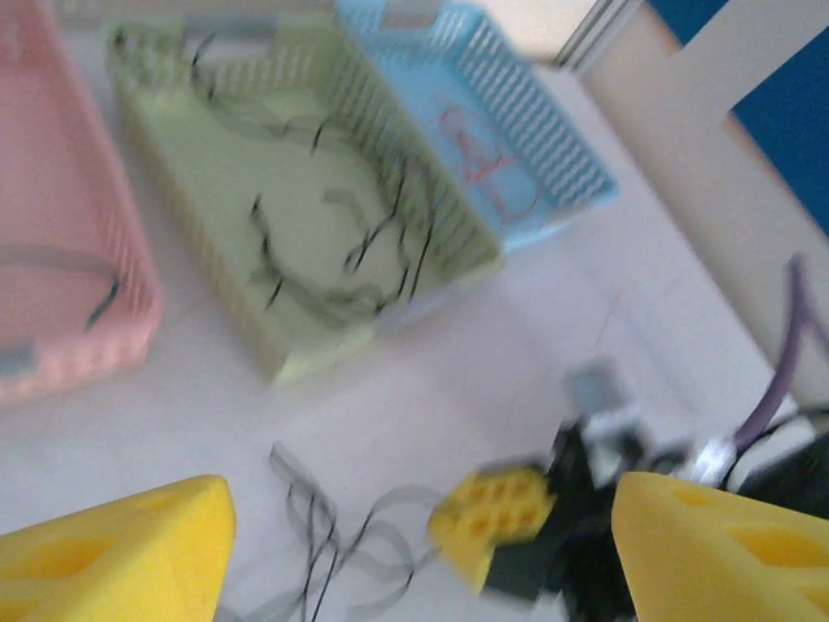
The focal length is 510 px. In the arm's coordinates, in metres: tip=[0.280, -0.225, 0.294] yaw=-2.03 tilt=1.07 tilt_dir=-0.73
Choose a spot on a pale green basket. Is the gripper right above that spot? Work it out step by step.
Pale green basket: at (298, 350)
Where the gripper would land: (233, 588)
Offset right in the picture: about 0.008 m
Offset up in the picture: about 0.126 m
Picture right, in the arm's axes = (cos(yaw), sin(yaw)) = (cos(-2.03), sin(-2.03)) = (-0.443, -0.896)
Picture up, in the arm's axes = (-sin(yaw), cos(yaw)) = (0.896, -0.443)
Move = offset right * picture right + offset up * picture up = 0.008 * (-0.443, -0.896) + 0.126 * (0.896, -0.443) = (0.109, -0.063) m
New position = tip + move = (0.280, -0.225) + (0.109, -0.063) = (0.389, -0.288) m
Length of the move = sqrt(0.109^2 + (-0.063)^2) = 0.126 m
Lined up (within 0.02 m)? 0.126 >= 0.02, so no
